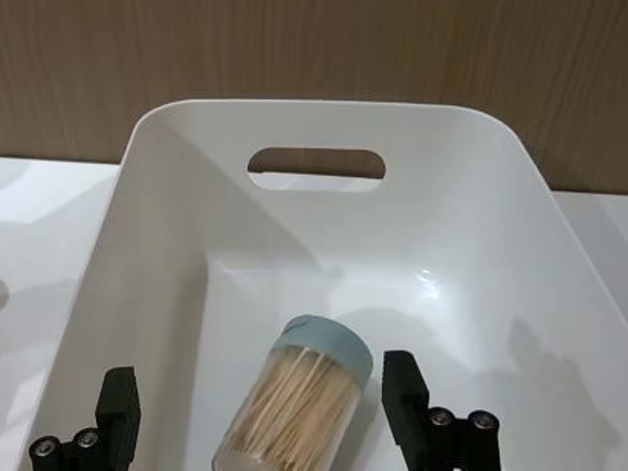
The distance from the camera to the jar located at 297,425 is 26cm.
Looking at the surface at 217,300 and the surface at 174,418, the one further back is the surface at 217,300.
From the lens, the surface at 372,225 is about 37cm away.
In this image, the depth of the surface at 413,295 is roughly 38cm.
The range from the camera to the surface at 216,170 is 34cm.
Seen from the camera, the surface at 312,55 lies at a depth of 40cm.
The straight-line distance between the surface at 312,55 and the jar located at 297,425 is 25cm.
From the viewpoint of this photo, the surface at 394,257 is 38cm away.
